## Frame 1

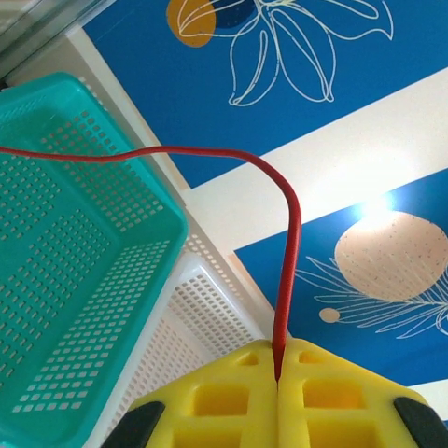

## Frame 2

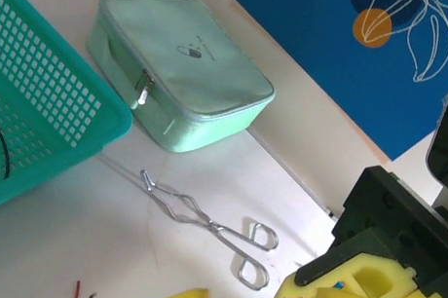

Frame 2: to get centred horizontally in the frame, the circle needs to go left.
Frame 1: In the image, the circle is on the right.
